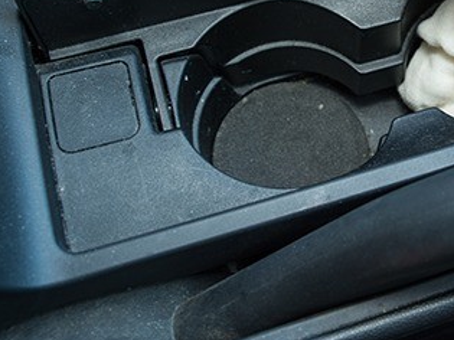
In the depth comparison of pixel (x=417, y=205) and the cup holder, the closer one is pixel (x=417, y=205).
The distance between the camera and pixel (x=408, y=43) comes out to 68.3 centimeters.
Between the cup holder seen at (x=316, y=75) and the rubber mat seen at (x=290, y=136), the distance is 3.2 centimeters.
The photo places the rubber mat at a depth of 69.1 centimeters.
The distance from pixel (x=408, y=43) to pixel (x=247, y=164) is 8.7 centimeters.
distance from pixel (x=353, y=15) to pixel (x=417, y=205) is roughly 15.4 centimeters
